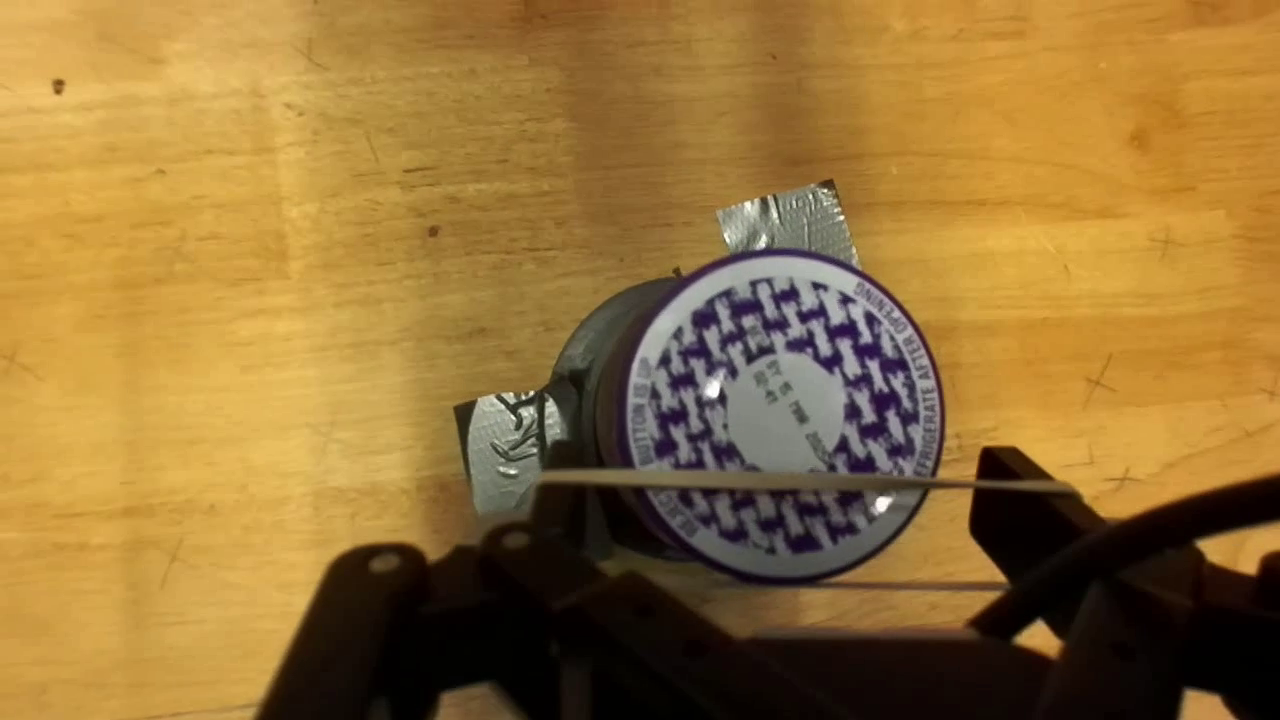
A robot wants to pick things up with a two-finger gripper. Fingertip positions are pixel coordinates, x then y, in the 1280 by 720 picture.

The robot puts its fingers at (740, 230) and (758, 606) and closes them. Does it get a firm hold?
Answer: Yes

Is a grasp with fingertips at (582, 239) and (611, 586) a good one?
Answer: No

